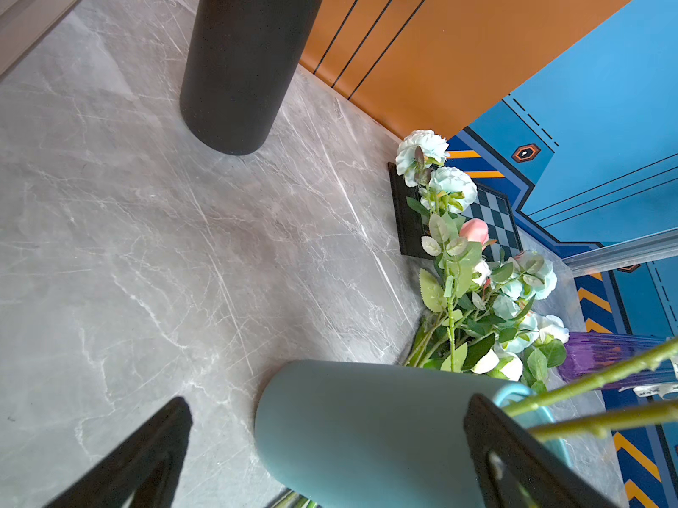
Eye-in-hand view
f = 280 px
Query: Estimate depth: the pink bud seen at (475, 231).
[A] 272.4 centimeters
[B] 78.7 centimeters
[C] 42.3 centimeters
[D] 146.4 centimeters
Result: [C] 42.3 centimeters
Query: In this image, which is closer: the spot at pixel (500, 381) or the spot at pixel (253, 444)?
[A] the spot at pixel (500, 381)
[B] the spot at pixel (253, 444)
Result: [A] the spot at pixel (500, 381)
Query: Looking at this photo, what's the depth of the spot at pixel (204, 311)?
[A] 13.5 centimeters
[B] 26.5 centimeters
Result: [B] 26.5 centimeters
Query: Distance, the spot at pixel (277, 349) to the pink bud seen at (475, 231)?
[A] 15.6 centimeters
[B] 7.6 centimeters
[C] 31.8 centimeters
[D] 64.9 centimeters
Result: [C] 31.8 centimeters
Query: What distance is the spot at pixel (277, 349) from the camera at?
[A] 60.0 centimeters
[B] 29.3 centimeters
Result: [B] 29.3 centimeters
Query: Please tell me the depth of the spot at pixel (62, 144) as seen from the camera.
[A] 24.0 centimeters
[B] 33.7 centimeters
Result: [A] 24.0 centimeters
